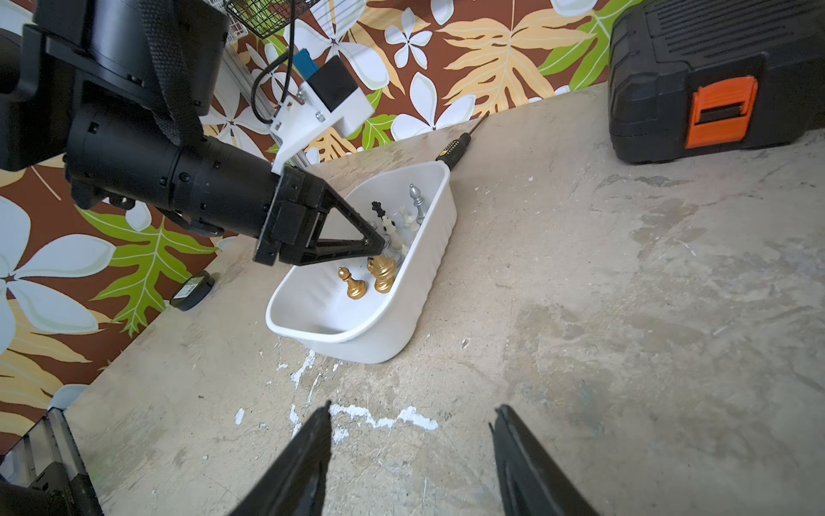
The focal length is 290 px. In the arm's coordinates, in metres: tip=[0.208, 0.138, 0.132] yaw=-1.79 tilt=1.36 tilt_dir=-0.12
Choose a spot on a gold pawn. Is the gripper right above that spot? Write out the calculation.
Gold pawn: pixel (356, 285)
Spot straight below the gripper: (504, 514)
Error right in the image ≈ -0.125 m
Error up in the image ≈ 0.207 m
Image right, in the arm's axes = (cos(yaw), sin(yaw)) = (cos(-1.79), sin(-1.79)) = (-0.217, -0.976)
Image up, in the arm's axes = (-sin(yaw), cos(yaw)) = (0.976, -0.217)
Move = error right × image right + error up × image up = -0.125 × (-0.217, -0.976) + 0.207 × (0.976, -0.217) = (0.229, 0.077) m
Target = tip + move = (0.208, 0.138) + (0.229, 0.077) = (0.437, 0.215) m
Distance to move = √(0.229² + 0.077²) = 0.242 m
Lined up (within 0.02 m)? 0.242 ≥ 0.02, so no
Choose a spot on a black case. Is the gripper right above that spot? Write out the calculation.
Black case: pixel (683, 45)
Spot straight below the gripper: (504, 514)
Error right in the image ≈ 0.257 m
Error up in the image ≈ 0.288 m
Image right, in the arm's axes = (cos(yaw), sin(yaw)) = (cos(-1.79), sin(-1.79)) = (-0.217, -0.976)
Image up, in the arm's axes = (-sin(yaw), cos(yaw)) = (0.976, -0.217)
Move = error right × image right + error up × image up = 0.257 × (-0.217, -0.976) + 0.288 × (0.976, -0.217) = (0.225, -0.313) m
Target = tip + move = (0.208, 0.138) + (0.225, -0.313) = (0.433, -0.175) m
Distance to move = √(0.225² + (-0.313)²) = 0.385 m
Lined up (within 0.02 m)? 0.385 ≥ 0.02, so no
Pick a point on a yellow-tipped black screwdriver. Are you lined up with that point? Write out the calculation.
Yellow-tipped black screwdriver: pixel (453, 151)
Spot straight below the gripper: (504, 514)
Error right in the image ≈ 0.025 m (measured in the arm's xy plane; from this camera angle, the point appears left of the landing spot)
Error up in the image ≈ 0.420 m
Image right, in the arm's axes = (cos(yaw), sin(yaw)) = (cos(-1.79), sin(-1.79)) = (-0.217, -0.976)
Image up, in the arm's axes = (-sin(yaw), cos(yaw)) = (0.976, -0.217)
Move = error right × image right + error up × image up = 0.025 × (-0.217, -0.976) + 0.420 × (0.976, -0.217) = (0.404, -0.116) m
Target = tip + move = (0.208, 0.138) + (0.404, -0.116) = (0.612, 0.022) m
Distance to move = √(0.404² + (-0.116)²) = 0.420 m
Lined up (within 0.02 m)? 0.420 ≥ 0.02, so no
